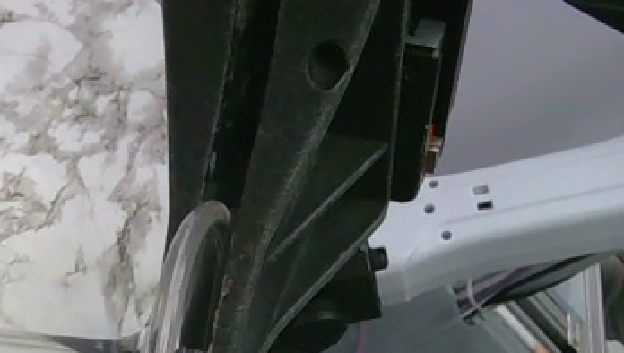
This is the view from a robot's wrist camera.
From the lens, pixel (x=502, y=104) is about 746 millimetres away.
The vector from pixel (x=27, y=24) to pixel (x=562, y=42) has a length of 435 millimetres.
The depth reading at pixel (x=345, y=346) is 645 millimetres.
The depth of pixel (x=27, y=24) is 560 millimetres.
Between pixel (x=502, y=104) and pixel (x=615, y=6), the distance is 488 millimetres.
